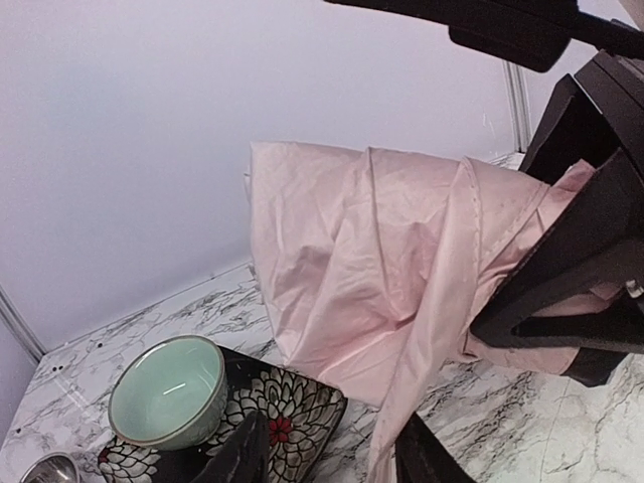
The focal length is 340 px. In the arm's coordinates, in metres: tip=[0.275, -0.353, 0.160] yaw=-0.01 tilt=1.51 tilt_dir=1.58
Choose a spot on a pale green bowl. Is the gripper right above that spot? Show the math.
Pale green bowl: pixel (166, 390)
Going straight down, the gripper lands: below the image
Offset right in the image: about -0.194 m
Offset up in the image: about 0.126 m
Image right, in the arm's axes = (cos(yaw), sin(yaw)) = (cos(-0.01), sin(-0.01)) = (1.000, -0.010)
Image up, in the arm's axes = (-sin(yaw), cos(yaw)) = (0.010, 1.000)
Move = offset right * image right + offset up * image up = -0.194 * (1.000, -0.010) + 0.126 * (0.010, 1.000) = (-0.193, 0.128) m
Goal = tip + move = (0.275, -0.353) + (-0.193, 0.128) = (0.082, -0.225) m
Length of the move = sqrt((-0.193)^2 + 0.128^2) = 0.232 m
Lined up (within 0.02 m)? 0.232 >= 0.02, so no
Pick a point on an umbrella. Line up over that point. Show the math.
Umbrella: pixel (382, 272)
Going straight down, the gripper lands: below the image
Offset right in the image: about 0.025 m
Offset up in the image: about 0.020 m
Image right, in the arm's axes = (cos(yaw), sin(yaw)) = (cos(-0.01), sin(-0.01)) = (1.000, -0.010)
Image up, in the arm's axes = (-sin(yaw), cos(yaw)) = (0.010, 1.000)
Move = offset right * image right + offset up * image up = 0.025 * (1.000, -0.010) + 0.020 * (0.010, 1.000) = (0.025, 0.020) m
Goal = tip + move = (0.275, -0.353) + (0.025, 0.020) = (0.300, -0.333) m
Length of the move = sqrt(0.025^2 + 0.020^2) = 0.032 m
Lined up before moving (within 0.02 m)? 0.032 >= 0.02, so no
